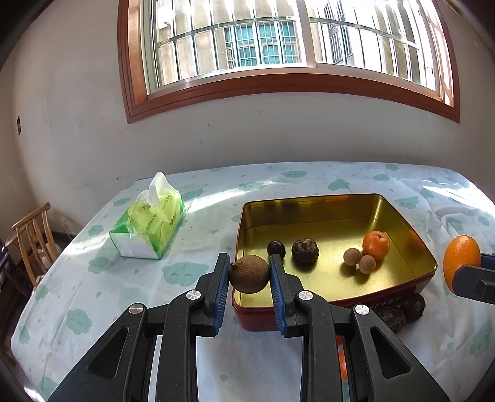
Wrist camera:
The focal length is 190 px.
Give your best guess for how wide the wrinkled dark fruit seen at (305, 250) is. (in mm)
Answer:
36 mm.
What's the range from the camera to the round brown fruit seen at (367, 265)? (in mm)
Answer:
193 mm.
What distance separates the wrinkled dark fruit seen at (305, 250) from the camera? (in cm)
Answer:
22.8 cm.
